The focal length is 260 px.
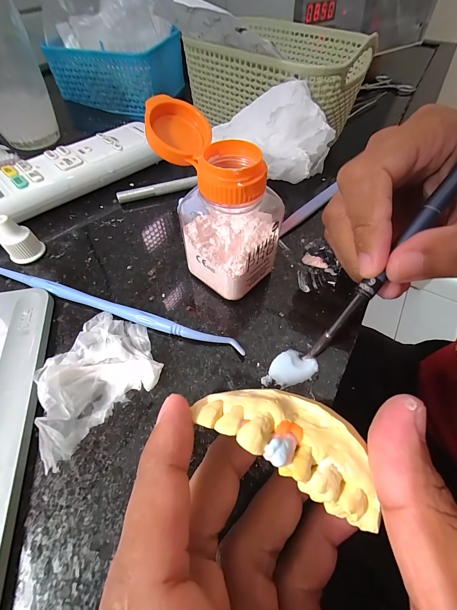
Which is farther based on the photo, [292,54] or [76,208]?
[292,54]

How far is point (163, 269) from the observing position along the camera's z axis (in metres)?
0.163

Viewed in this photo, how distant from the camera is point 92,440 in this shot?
0.358ft

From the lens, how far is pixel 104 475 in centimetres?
10.2

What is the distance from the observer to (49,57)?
11.79 inches

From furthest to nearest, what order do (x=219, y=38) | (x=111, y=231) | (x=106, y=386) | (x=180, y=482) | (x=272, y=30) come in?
(x=272, y=30) > (x=219, y=38) > (x=111, y=231) > (x=106, y=386) > (x=180, y=482)

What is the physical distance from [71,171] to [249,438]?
0.696 ft

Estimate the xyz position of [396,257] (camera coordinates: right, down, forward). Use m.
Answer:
(0.072, -0.020, 0.112)

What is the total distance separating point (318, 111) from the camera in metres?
0.191

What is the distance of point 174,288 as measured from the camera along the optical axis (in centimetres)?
15.5

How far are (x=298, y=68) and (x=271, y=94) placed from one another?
2.5 centimetres

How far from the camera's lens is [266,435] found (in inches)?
2.86

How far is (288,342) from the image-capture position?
0.136m

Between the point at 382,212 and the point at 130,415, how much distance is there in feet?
0.452

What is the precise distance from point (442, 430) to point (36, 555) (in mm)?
364

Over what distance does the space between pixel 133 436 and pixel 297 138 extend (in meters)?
0.217

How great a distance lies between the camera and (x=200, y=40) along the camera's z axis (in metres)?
0.228

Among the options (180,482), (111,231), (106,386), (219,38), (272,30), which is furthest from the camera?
(272,30)

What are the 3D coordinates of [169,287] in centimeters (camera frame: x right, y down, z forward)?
(-3.5, -1.0, 15.5)

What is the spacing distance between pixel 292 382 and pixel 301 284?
2.41 inches

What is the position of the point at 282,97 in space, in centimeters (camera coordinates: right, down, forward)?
(4.1, -15.6, 19.7)

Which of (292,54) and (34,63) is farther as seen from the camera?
(292,54)

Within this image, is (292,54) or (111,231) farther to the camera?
(292,54)
